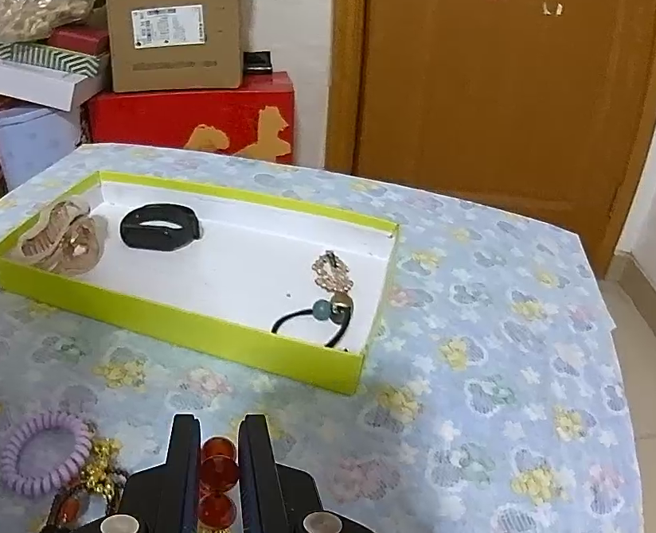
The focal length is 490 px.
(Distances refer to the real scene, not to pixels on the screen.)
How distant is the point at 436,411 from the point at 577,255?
0.267 m

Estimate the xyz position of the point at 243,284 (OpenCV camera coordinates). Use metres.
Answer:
(-0.060, 0.013, 0.346)

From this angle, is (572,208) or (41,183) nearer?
(41,183)

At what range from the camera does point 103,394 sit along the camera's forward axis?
24.9 centimetres

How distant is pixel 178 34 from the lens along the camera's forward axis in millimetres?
793

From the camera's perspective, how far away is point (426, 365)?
302 millimetres

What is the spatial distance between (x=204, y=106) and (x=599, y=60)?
0.949 m

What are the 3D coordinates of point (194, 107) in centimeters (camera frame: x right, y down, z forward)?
(-23.8, -30.2, 86.3)

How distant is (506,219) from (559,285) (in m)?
0.104

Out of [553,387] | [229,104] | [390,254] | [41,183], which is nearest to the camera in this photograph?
[553,387]

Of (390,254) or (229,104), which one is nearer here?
(390,254)

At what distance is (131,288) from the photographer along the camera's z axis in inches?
12.92

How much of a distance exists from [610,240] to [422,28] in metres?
0.844

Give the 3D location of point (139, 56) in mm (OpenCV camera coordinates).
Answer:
(-327, -397, 802)

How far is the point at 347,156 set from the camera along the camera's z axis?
112.2cm

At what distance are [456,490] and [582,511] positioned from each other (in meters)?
0.080

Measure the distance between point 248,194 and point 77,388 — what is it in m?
0.211

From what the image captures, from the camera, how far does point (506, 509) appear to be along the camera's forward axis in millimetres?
221

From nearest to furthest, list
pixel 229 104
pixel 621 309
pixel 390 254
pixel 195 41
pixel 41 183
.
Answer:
pixel 390 254
pixel 41 183
pixel 195 41
pixel 229 104
pixel 621 309

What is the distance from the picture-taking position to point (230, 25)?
2.632 ft

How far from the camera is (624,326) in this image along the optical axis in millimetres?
1234

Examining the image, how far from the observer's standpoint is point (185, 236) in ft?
1.214

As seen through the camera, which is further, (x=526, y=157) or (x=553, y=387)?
(x=526, y=157)
